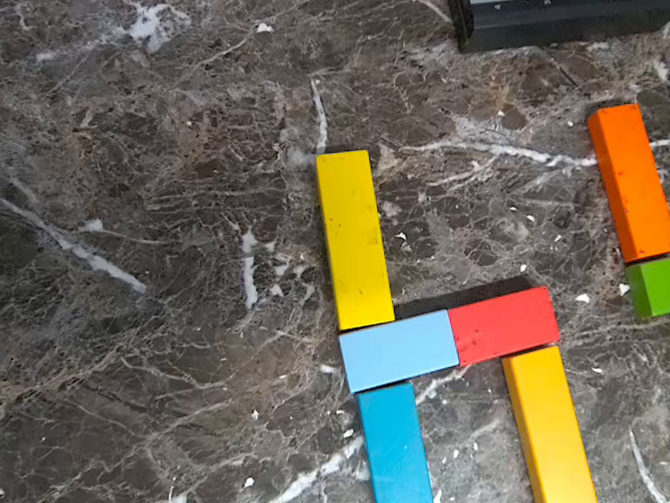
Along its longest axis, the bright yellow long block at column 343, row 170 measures 90 millimetres.
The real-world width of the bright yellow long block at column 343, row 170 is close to 29 millimetres.
